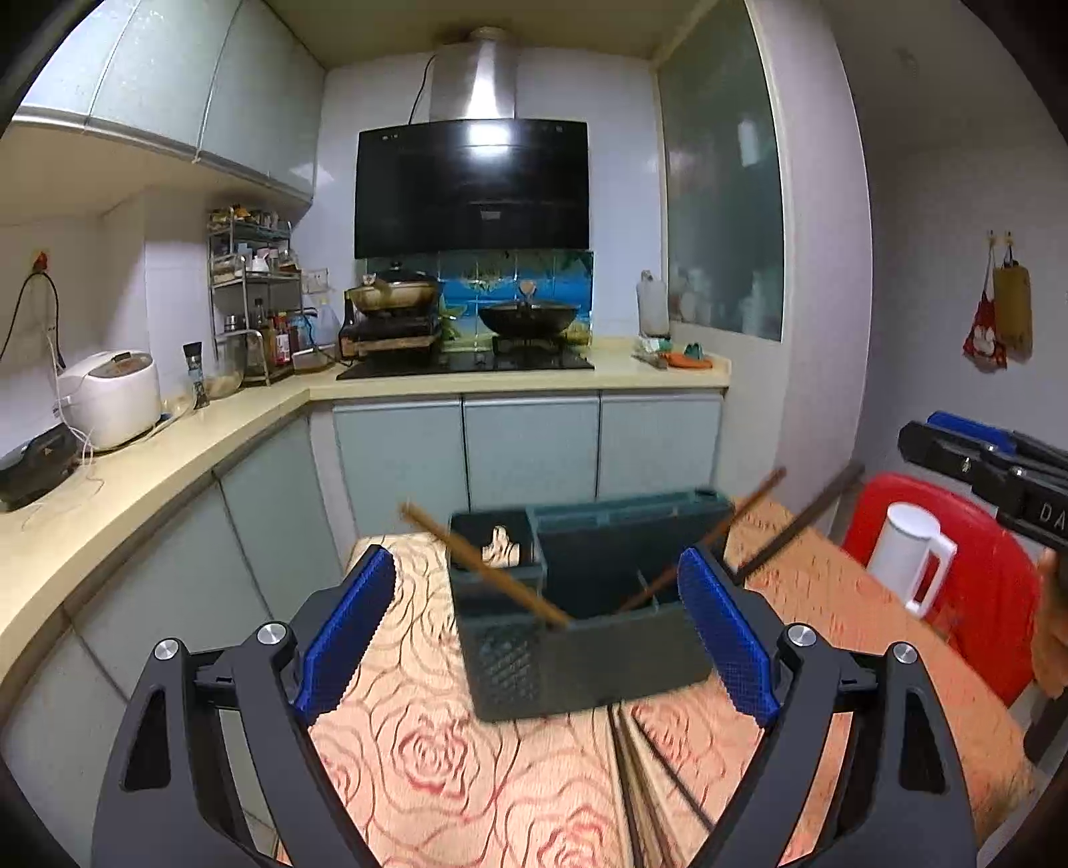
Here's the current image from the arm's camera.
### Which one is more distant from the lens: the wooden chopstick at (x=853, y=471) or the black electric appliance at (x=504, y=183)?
the black electric appliance

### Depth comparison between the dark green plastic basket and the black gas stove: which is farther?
the black gas stove

